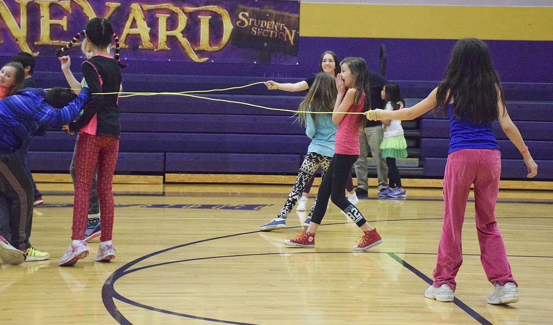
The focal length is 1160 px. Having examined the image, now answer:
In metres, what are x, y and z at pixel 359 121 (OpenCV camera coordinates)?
(0.56, -0.28, 7.82)

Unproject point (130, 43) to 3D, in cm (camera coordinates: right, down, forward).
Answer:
(-217, -177, 1724)

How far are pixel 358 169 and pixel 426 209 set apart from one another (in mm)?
2007

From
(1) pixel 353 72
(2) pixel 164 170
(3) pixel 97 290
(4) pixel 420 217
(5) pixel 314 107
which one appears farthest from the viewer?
(2) pixel 164 170

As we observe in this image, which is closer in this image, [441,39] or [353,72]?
[353,72]

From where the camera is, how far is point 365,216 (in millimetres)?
11201

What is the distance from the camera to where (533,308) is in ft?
18.2

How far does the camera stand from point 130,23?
17.1 meters

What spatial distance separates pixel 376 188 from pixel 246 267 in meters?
9.29

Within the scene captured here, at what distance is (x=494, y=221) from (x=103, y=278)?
2.14 meters

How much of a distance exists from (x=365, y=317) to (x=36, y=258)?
2797 mm

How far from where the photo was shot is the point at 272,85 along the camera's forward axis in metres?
8.66

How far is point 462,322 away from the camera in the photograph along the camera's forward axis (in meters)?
5.02

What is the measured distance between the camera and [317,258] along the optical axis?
7.50m

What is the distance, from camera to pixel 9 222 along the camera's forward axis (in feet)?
23.2

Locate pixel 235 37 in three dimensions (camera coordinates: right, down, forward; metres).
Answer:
(-0.62, -1.88, 17.41)

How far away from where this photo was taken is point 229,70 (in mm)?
17721

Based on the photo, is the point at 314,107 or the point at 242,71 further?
the point at 242,71

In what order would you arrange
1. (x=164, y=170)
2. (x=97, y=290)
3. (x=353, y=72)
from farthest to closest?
(x=164, y=170), (x=353, y=72), (x=97, y=290)

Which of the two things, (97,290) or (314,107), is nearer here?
(97,290)

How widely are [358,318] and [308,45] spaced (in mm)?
13140

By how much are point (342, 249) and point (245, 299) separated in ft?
8.48

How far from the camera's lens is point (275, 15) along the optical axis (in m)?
17.4
